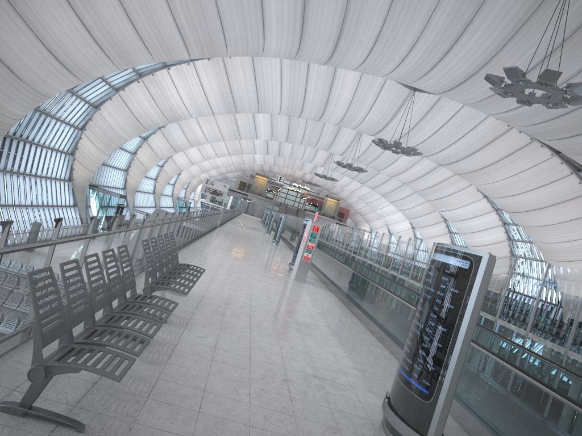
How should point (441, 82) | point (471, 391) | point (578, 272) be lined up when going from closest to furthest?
point (471, 391)
point (578, 272)
point (441, 82)

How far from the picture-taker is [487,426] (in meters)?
5.35

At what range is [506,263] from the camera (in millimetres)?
9001

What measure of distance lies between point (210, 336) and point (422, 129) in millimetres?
40442

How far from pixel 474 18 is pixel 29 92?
74.1ft

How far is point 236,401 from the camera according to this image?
174 inches

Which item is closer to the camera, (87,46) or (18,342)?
(18,342)

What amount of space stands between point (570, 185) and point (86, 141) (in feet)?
134

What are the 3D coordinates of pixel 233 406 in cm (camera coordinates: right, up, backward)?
(-49, -160, -428)

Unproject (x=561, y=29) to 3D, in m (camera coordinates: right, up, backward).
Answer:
(12.17, 8.49, -22.71)

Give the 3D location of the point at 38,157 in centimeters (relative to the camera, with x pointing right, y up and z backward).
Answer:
(-1821, 436, -3633)

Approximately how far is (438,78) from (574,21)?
783cm

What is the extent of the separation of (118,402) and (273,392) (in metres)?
1.67

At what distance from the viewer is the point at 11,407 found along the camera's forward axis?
3102mm

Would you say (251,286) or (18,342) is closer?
(18,342)

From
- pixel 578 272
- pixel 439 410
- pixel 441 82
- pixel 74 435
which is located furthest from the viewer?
pixel 441 82

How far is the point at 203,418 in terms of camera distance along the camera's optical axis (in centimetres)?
388

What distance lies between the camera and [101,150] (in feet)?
145

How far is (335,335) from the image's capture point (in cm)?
867

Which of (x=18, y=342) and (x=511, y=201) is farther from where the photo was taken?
(x=511, y=201)

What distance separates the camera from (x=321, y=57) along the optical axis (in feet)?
96.4

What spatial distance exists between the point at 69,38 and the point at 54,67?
2140 mm

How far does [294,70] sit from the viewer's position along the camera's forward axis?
39.8 meters
